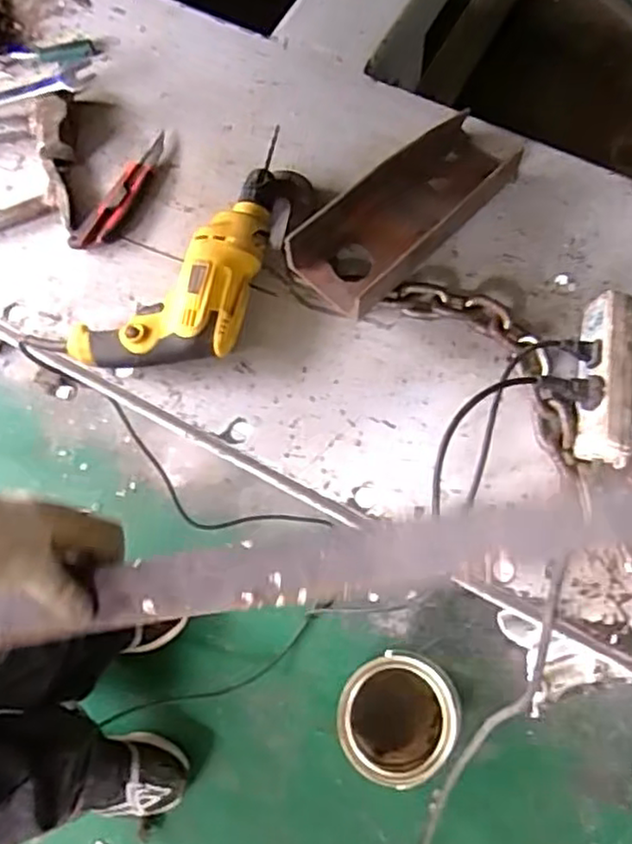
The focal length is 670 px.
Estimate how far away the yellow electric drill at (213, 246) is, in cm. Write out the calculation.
Opposite edges: (64, 345), (279, 131)
Actual span parallel to the image plane ≈ 32.8 cm
Span in the image = sqrt((279 - 64)^2 + (345 - 131)^2) = 303 px
Distance from the camera = focal length * actual span / span in the image = 670 * 32.8 / 303 = 72.5 cm
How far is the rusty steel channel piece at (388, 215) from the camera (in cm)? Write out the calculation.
Opposite edges: (337, 311), (520, 149)
Actual span parallel to the image plane ≈ 26.9 cm
Span in the image = sqrt((520 - 337)^2 + (311 - 149)^2) = 244 px
Distance from the camera = focal length * actual span / span in the image = 670 * 26.9 / 244 = 73.9 cm
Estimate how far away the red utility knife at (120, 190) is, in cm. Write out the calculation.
Opposite edges: (164, 135), (72, 248)
Actual span parallel to the image plane ≈ 17.3 cm
Span in the image = sqrt((164 - 72)^2 + (248 - 135)^2) = 146 px
Distance from the camera = focal length * actual span / span in the image = 670 * 17.3 / 146 = 79.4 cm
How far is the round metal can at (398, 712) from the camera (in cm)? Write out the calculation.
Opposite edges: (399, 651), (399, 791)
Actual span parallel to the image plane ≈ 20.7 cm
Span in the image = 791 - 651 = 140 px
Distance from the camera = focal length * actual span / span in the image = 670 * 20.7 / 140 = 99.1 cm
